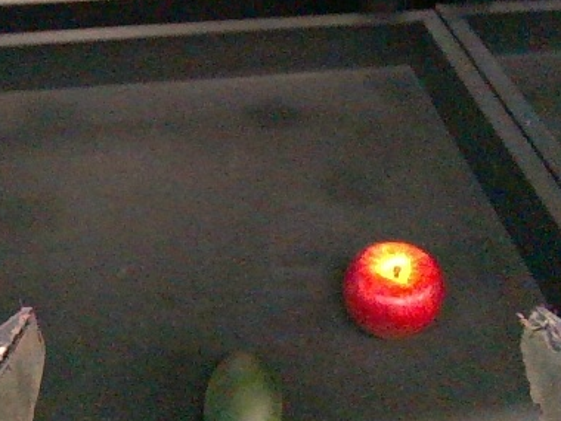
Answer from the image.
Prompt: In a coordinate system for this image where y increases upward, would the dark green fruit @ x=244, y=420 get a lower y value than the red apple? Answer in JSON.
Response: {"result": "yes"}

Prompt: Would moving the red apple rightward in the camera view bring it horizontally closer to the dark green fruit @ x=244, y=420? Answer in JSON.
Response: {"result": "no"}

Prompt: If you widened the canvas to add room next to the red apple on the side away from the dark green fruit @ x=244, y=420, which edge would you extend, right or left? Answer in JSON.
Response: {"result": "right"}

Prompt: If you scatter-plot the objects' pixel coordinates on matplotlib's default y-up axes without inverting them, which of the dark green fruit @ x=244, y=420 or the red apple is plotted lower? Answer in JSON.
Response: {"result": "the red apple"}

